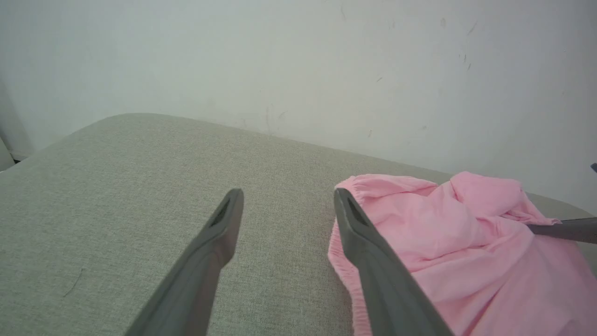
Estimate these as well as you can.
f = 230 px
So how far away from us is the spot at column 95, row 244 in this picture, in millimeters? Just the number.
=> 189
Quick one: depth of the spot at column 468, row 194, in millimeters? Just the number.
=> 283
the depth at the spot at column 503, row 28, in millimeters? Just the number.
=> 445
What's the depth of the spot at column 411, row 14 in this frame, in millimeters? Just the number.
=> 447
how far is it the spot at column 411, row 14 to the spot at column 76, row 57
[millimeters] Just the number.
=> 763
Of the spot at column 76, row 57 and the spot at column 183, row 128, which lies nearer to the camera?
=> spot at column 183, row 128
